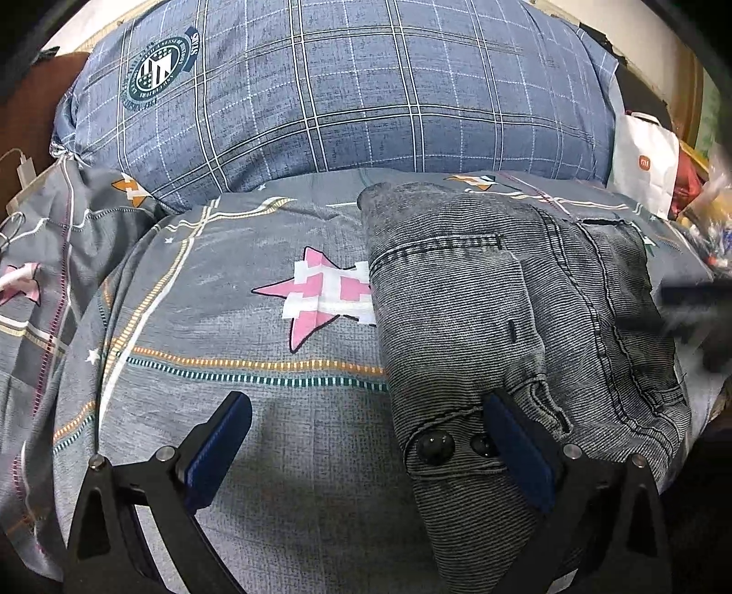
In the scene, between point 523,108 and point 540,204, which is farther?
point 523,108

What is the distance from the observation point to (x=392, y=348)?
135 millimetres

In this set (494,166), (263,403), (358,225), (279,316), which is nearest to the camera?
(263,403)

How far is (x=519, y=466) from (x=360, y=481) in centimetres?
7.2

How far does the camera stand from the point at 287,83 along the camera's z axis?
0.30 metres

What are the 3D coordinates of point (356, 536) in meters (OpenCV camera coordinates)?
(-0.003, 0.098, 0.095)

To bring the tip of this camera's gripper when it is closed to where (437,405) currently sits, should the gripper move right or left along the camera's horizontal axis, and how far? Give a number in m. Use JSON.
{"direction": "right", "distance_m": 0.031}

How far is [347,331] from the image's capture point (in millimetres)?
169

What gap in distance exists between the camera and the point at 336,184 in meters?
0.34

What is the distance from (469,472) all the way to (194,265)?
0.27m

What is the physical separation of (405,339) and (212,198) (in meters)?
0.41

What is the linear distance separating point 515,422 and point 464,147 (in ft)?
1.58

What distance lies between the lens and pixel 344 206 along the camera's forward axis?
0.28 metres

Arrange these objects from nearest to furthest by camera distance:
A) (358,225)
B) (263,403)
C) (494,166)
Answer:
(263,403)
(358,225)
(494,166)

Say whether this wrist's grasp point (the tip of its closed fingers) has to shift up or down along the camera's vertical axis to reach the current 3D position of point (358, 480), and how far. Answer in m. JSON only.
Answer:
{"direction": "down", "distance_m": 0.042}

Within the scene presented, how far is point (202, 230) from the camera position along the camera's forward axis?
283mm

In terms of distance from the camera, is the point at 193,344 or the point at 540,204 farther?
the point at 540,204

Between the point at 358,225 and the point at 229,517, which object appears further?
the point at 358,225

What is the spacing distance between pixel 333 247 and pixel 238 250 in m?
0.09

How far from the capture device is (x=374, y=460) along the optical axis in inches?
4.71

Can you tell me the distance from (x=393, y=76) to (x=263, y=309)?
0.41 m

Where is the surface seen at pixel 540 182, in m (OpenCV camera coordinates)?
(0.300, -0.223, 0.374)

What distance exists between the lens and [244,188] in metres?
0.39

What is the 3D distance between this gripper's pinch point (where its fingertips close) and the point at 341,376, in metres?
0.02

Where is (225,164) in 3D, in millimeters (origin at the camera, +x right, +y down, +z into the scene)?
(-211, -228, 351)

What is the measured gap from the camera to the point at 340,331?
16.9cm

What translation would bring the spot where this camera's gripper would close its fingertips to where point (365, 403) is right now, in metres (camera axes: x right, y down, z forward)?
(0.001, 0.011, 0.009)
